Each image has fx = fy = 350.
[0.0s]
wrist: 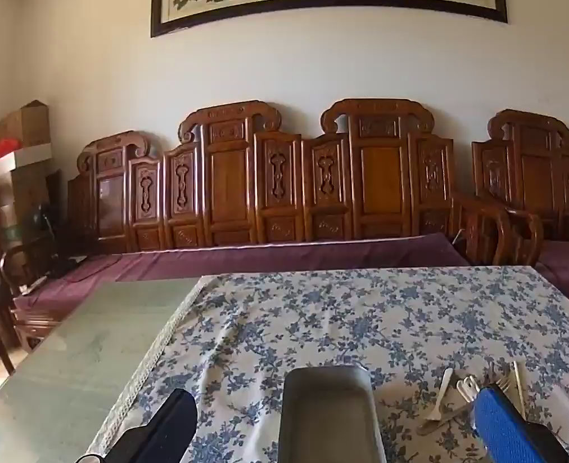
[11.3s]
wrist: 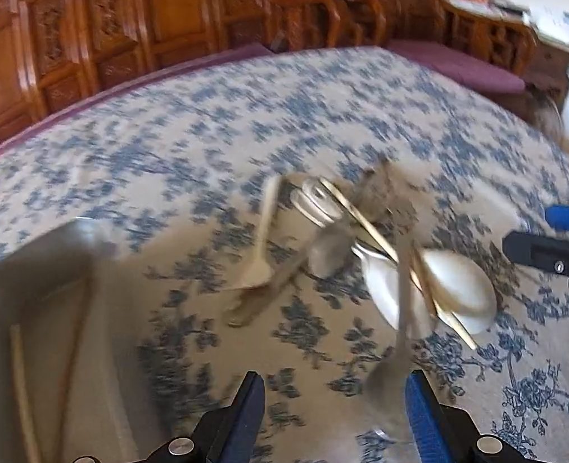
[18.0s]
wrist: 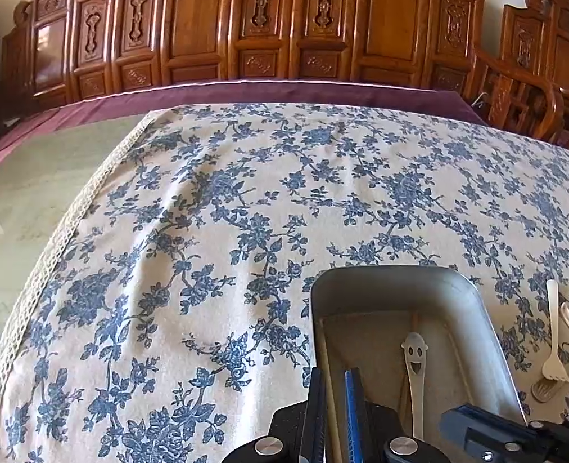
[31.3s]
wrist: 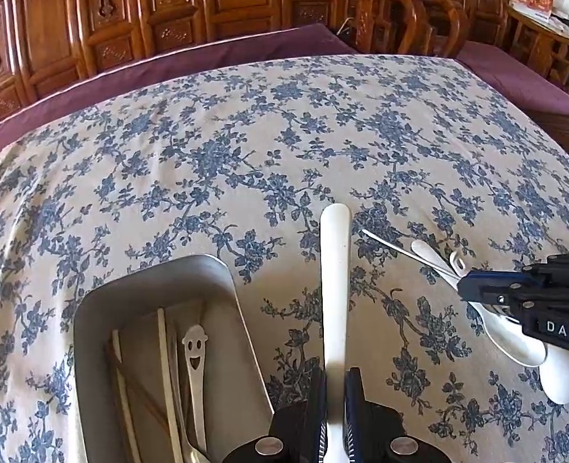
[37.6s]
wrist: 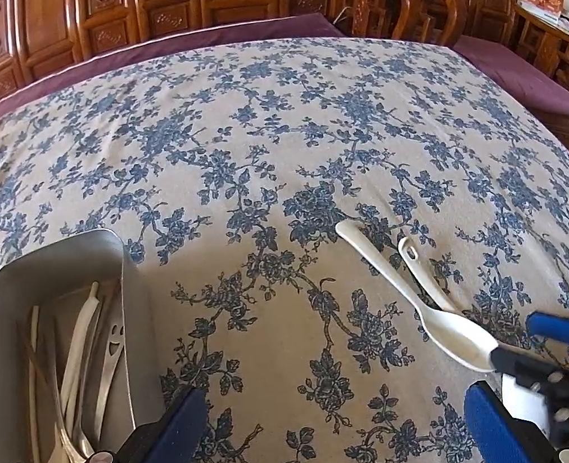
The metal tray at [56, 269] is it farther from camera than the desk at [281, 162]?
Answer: No
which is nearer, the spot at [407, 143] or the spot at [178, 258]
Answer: The spot at [178, 258] sits closer.
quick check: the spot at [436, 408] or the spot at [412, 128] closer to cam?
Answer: That would be the spot at [436, 408].
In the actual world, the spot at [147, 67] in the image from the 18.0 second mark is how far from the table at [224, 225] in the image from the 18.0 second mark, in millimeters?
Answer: The distance is about 1161 mm.
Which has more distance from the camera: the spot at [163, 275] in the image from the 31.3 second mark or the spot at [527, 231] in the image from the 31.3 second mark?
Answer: I'd go with the spot at [527, 231] in the image from the 31.3 second mark.
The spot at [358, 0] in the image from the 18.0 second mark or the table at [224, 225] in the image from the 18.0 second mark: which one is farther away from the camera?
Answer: That's the spot at [358, 0] in the image from the 18.0 second mark.
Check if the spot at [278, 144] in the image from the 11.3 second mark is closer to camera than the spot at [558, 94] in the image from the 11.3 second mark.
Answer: Yes
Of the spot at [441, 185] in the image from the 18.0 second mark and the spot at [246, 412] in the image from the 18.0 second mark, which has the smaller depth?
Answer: The nearer one is the spot at [246, 412] in the image from the 18.0 second mark.
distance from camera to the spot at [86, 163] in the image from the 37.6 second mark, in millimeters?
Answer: It's 346 mm away.
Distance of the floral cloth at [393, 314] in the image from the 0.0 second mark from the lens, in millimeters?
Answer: Roughly 688 mm.
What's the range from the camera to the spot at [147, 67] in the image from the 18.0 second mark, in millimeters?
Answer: Roughly 1185 mm.
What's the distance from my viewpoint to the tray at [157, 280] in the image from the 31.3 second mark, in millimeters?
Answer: I'd say 243 mm.
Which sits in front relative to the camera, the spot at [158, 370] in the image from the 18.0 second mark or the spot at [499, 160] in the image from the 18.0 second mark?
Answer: The spot at [158, 370] in the image from the 18.0 second mark is in front.
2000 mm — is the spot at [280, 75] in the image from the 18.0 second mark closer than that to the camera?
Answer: Yes
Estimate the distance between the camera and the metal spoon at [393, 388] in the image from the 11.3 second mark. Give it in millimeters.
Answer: The depth is 167 mm.
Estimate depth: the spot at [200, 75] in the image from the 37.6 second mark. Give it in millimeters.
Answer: I'd say 475 mm.
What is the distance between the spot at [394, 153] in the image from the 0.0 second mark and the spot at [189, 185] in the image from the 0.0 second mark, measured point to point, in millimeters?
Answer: Estimated: 992 mm.
